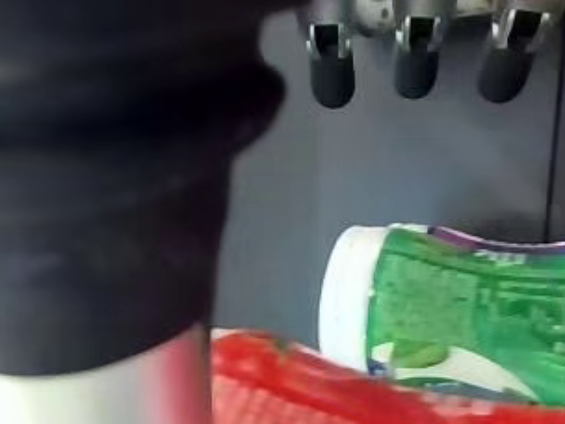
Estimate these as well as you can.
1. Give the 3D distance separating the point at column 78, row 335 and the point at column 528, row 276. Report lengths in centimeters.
Straight-line distance, the point at column 78, row 335 to the point at column 528, row 276: 13.7 cm.
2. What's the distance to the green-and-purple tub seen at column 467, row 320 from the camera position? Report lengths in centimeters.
The distance between the lens and the green-and-purple tub seen at column 467, row 320 is 16.2 cm.
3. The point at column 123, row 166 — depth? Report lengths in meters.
The point at column 123, row 166 appears at a camera distance of 0.057 m.
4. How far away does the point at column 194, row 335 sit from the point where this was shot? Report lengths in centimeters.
In camera coordinates, the point at column 194, row 335 has a depth of 7.4 cm.
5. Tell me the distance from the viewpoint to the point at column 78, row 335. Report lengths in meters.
From where the picture was taken, the point at column 78, row 335 is about 0.066 m away.
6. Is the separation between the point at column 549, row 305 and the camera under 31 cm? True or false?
true
